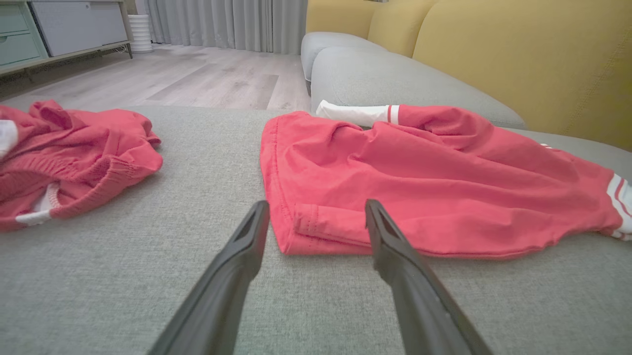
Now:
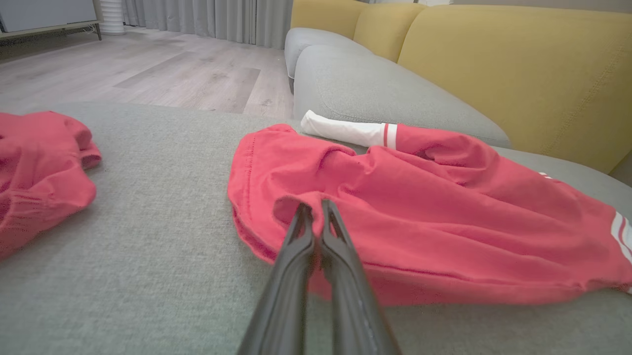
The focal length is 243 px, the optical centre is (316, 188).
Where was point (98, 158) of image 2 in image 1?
[159, 141]
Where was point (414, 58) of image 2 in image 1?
[429, 52]
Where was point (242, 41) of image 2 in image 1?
[260, 50]
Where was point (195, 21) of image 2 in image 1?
[215, 35]
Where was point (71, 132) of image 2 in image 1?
[139, 121]
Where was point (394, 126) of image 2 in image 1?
[396, 106]
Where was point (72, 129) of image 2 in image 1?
[139, 119]
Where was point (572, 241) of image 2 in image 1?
[558, 193]
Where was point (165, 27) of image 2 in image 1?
[188, 43]
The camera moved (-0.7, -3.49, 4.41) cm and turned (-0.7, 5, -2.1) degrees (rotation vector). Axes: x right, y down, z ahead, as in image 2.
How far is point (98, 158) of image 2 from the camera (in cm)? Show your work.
Same point in image 1: (159, 141)
Lens distortion: too large to triangulate
Estimated depth ≈ 19.5 cm
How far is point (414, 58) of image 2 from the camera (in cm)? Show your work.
Same point in image 1: (429, 52)
Lens distortion: small
Without the rotation = (429, 52) rotated by (0.7, -5, 2.1) degrees = (410, 57)
Disparity in x = 410 - 414 = -4 px, too small to triangulate
Estimated depth ≈ 128.4 cm
